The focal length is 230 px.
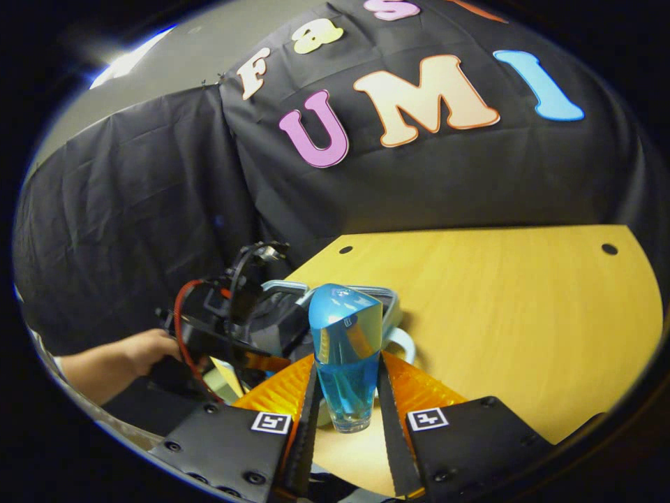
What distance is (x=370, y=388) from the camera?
117mm

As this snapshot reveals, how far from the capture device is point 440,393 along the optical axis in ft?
0.262

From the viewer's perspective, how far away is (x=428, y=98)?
1.484ft

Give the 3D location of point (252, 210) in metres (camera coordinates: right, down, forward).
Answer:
(-0.408, -0.228, 1.036)

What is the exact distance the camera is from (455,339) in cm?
33.0

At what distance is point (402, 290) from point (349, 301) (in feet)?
1.470

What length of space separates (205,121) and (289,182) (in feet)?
2.096

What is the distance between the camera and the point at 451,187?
578 millimetres

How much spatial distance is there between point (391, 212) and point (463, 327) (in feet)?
1.685

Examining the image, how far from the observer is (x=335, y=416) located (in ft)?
0.416

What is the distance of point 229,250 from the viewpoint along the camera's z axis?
3.271 ft

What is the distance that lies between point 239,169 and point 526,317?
1220mm

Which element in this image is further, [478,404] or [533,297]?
[533,297]

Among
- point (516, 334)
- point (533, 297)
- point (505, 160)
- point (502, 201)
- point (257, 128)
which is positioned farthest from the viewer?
point (257, 128)

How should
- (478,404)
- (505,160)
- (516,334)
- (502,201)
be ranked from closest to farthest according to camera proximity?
(478,404) < (516,334) < (505,160) < (502,201)

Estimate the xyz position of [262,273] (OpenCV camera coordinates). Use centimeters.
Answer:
(-38.0, 12.7, 111.9)

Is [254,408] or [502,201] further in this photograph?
[502,201]

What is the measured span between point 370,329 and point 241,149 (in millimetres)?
1133

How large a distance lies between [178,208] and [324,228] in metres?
0.714

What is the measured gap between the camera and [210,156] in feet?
2.867

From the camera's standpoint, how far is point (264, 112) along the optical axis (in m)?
0.767

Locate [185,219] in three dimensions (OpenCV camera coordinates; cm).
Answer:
(-70.8, -17.4, 88.6)

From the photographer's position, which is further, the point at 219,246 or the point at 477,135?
the point at 219,246
